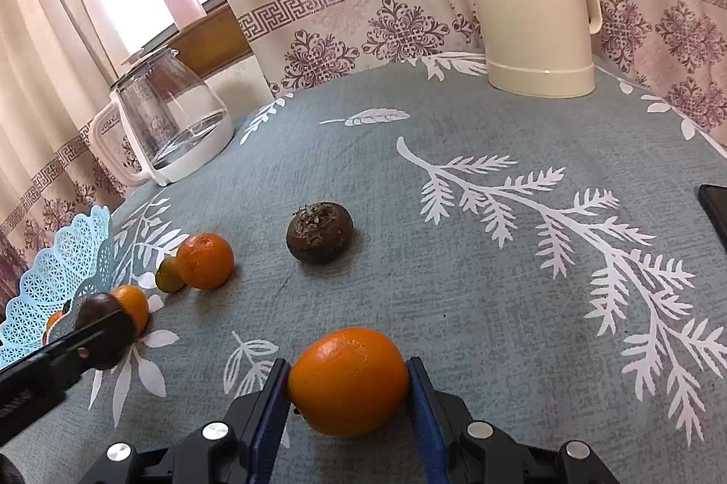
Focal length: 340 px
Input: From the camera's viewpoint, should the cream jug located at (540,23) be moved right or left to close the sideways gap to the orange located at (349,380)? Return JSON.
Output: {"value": "left"}
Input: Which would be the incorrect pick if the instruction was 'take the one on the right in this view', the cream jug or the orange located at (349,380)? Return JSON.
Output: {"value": "the orange"}
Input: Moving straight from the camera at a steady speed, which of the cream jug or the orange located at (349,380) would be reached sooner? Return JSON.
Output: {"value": "the orange"}
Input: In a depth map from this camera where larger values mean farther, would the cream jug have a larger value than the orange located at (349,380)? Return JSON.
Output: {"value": "yes"}
